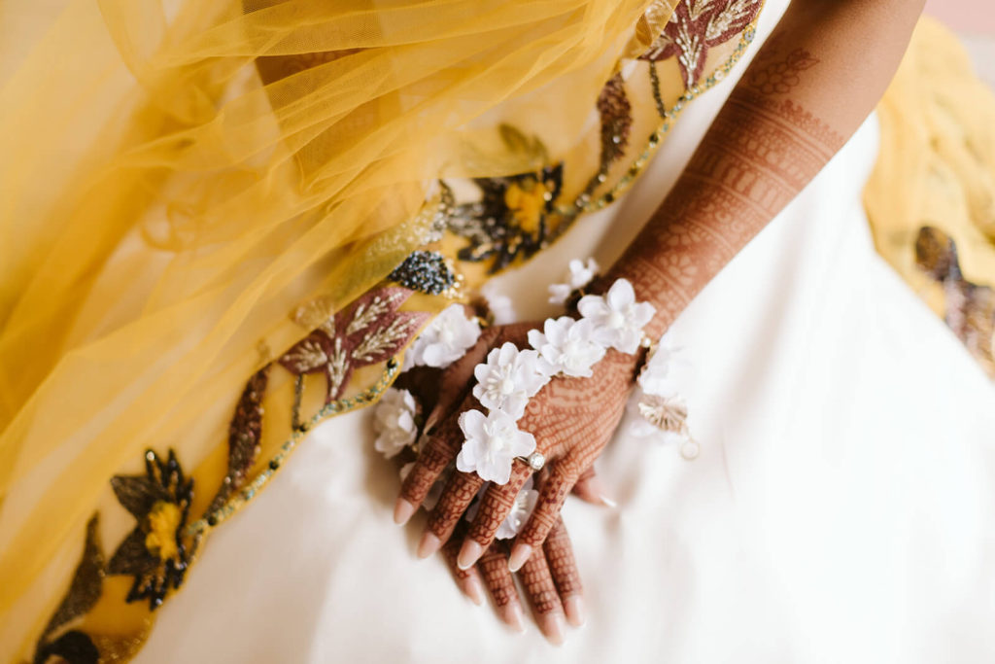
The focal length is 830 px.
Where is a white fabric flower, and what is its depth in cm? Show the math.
Position in the image: (492, 445)
Edges: (463, 434), (531, 453)
Apparent span = sqrt((531 - 463)**2 + (453 - 434)**2) = 71 px
True span ~ 4.1 cm
Depth = focal length * true span / apparent span = 830 * 4.1 / 71 = 47.9 cm
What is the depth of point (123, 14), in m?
0.453
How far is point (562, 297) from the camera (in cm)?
58.3
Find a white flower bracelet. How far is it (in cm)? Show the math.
Position in the image: (537, 370)
Edges: (456, 464), (631, 287)
Apparent span = sqrt((631 - 456)**2 + (464 - 287)**2) = 249 px
True span ~ 15.2 cm
Depth = focal length * true span / apparent span = 830 * 15.2 / 249 = 50.7 cm
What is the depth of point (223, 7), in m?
0.476
